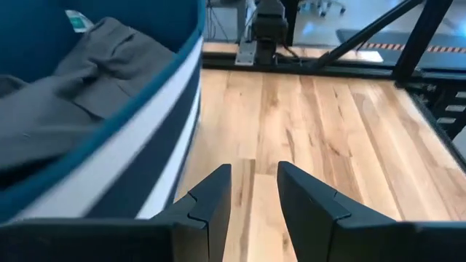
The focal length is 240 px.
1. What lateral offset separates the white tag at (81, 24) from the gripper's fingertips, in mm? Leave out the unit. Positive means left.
274
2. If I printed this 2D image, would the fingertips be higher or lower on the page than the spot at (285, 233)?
higher
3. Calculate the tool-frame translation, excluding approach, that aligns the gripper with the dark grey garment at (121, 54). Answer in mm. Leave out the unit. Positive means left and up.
(170, 47)
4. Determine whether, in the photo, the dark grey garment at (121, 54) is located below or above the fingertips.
above
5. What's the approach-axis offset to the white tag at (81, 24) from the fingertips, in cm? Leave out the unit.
34.3
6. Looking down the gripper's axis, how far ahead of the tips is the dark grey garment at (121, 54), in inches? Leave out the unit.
9.9
